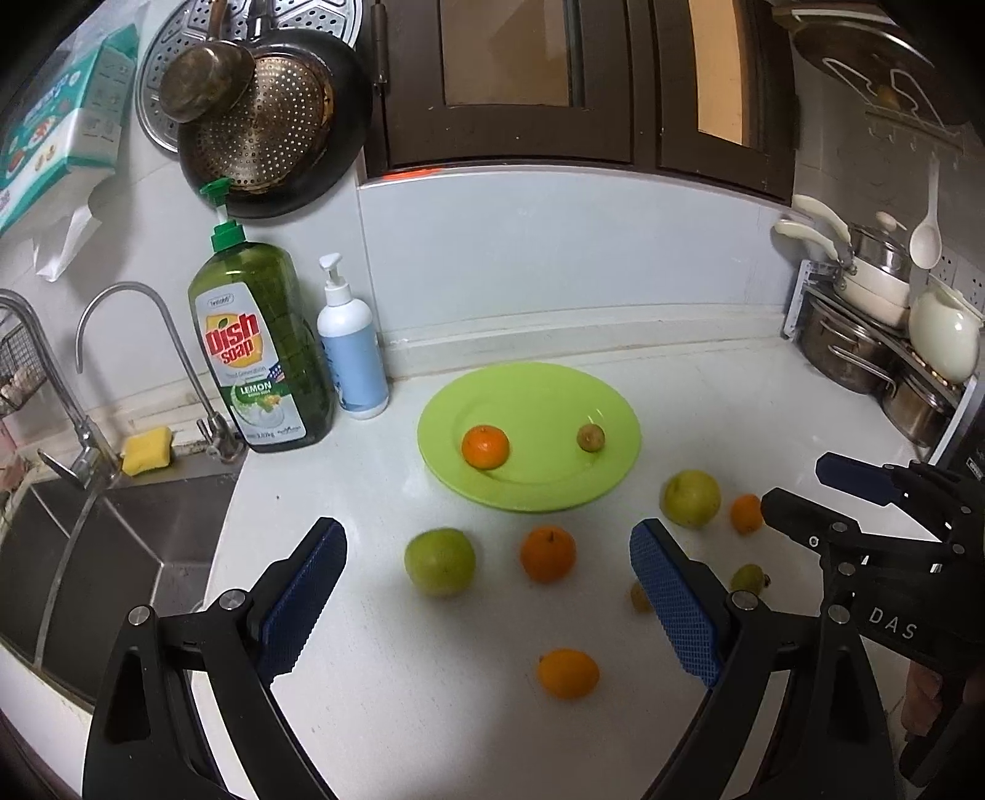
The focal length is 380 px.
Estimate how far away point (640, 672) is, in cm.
19.4
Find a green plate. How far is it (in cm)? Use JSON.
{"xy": [542, 404], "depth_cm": 41.6}
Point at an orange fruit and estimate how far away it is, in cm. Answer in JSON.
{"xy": [548, 554], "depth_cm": 24.3}
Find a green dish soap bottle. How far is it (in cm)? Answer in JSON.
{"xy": [265, 357], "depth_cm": 30.7}
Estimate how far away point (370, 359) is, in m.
0.38
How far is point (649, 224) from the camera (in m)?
0.42
